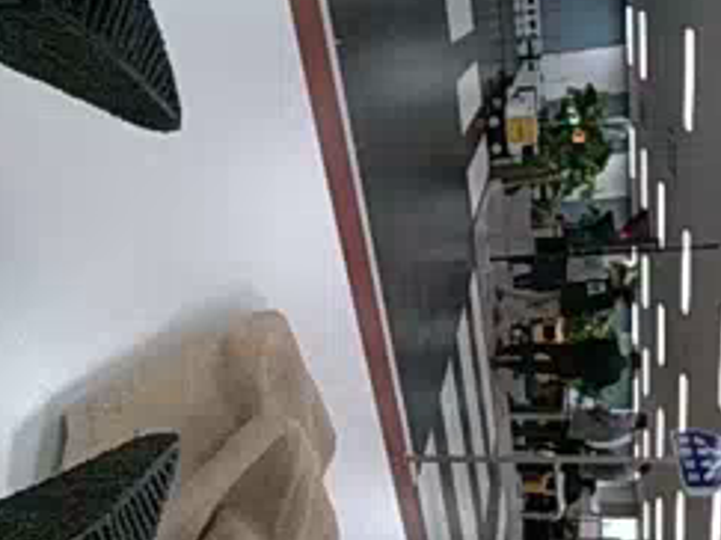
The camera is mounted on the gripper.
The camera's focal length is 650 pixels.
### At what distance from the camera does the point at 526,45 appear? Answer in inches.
That's 396.0 inches.

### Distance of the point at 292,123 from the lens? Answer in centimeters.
It's roughly 56.3 centimeters from the lens.

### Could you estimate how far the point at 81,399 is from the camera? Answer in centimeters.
Estimated at 31.4 centimeters.

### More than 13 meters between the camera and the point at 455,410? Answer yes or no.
No.

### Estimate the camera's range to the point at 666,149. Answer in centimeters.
904.4 centimeters, roughly.

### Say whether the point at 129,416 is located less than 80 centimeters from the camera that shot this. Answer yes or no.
Yes.

